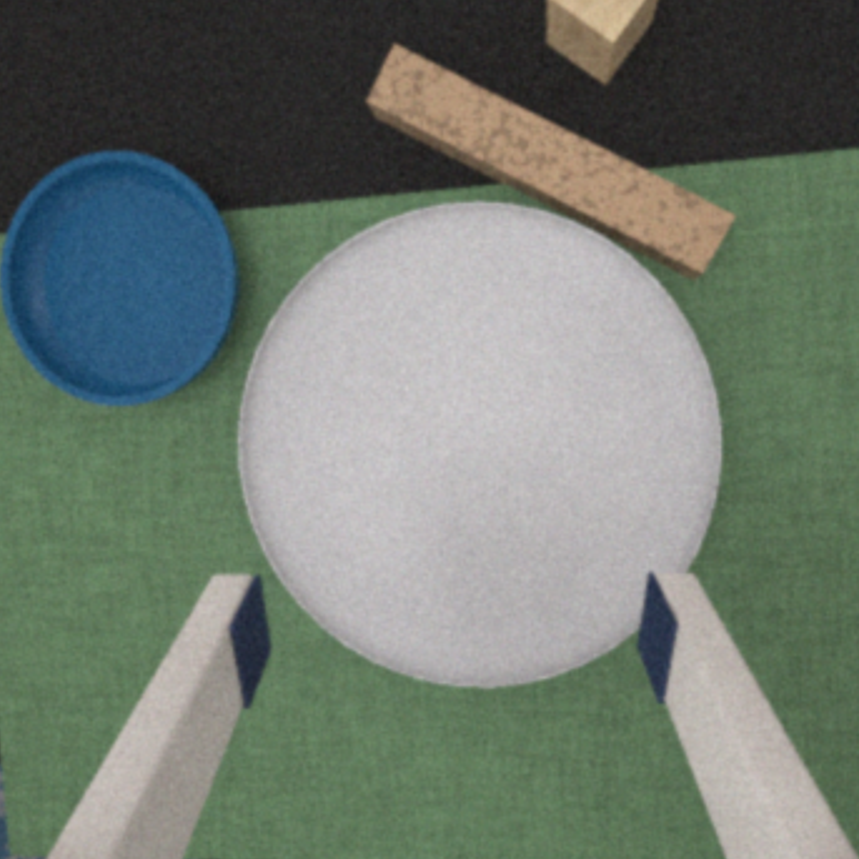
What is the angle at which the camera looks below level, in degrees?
79°.
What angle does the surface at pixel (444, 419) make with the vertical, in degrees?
90°.
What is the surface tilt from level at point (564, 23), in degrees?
89°.
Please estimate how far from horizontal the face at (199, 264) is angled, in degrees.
0°.
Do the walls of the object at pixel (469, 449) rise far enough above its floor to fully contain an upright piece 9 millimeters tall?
Yes.
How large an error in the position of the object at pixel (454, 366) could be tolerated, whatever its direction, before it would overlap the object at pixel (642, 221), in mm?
6 millimeters.
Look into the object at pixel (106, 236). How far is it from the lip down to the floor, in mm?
15 millimeters.
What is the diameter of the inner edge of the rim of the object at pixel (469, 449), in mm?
218 millimeters.
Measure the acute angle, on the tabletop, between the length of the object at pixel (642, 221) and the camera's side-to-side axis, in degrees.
28°.
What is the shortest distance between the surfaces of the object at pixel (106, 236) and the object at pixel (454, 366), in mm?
18 millimeters.
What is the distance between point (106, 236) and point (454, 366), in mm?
188 millimeters.
